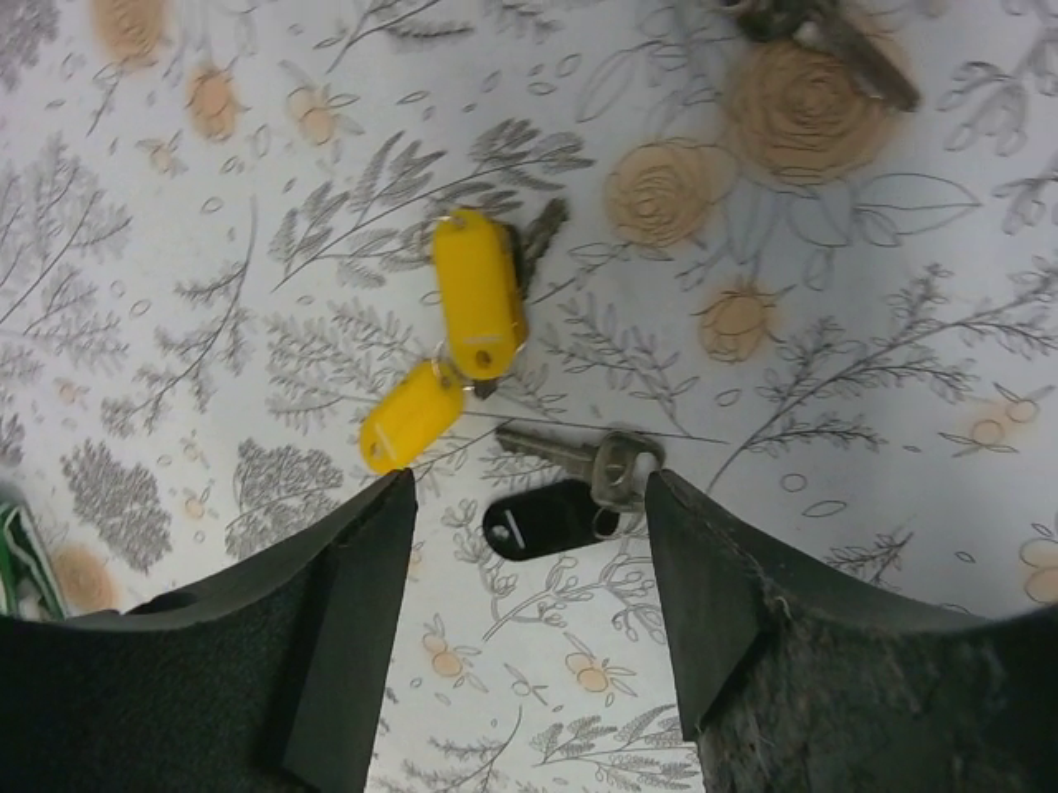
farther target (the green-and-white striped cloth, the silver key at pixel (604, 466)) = The green-and-white striped cloth.
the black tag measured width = 2.2 cm.
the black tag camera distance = 20.5 cm.
